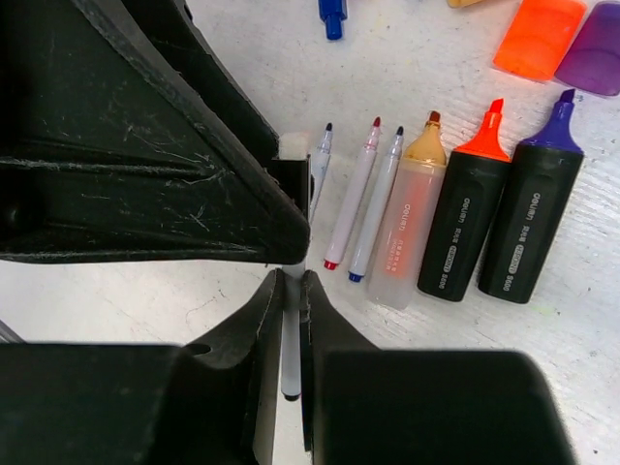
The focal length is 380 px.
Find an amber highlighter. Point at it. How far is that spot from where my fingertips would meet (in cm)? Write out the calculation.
Where the fingertips would meet: pixel (294, 280), depth ≈ 14.9 cm
Amber highlighter: pixel (411, 222), depth ≈ 19.3 cm
Ahead = object depth − fingertip depth = 19.3 − 14.9 = 4.4 cm
Right of the fingertips ≈ 5.8 cm
Down from the fingertips ≈ -2.5 cm
Distance = √(ahead² + right² + down²) = √(4.4² + 5.8² + (-2.5)²) = 7.7 cm
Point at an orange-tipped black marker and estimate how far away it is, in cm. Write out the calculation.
Location: (466, 218)
Opposite edges: (441, 298), (498, 98)
Span in the image = √((498 − 441)² + (298 − 98)²) = 208 px
Physical span ≈ 10.0 cm
Depth = focal length × physical span ÷ span in the image = 380 × 10.0 ÷ 208 = 18.3 cm
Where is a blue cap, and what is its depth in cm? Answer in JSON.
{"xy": [330, 15], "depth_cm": 20.2}
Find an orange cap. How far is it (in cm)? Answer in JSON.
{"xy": [540, 37], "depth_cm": 16.4}
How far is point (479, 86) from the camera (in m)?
0.187
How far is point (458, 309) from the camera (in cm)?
20.2
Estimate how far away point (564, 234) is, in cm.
18.1
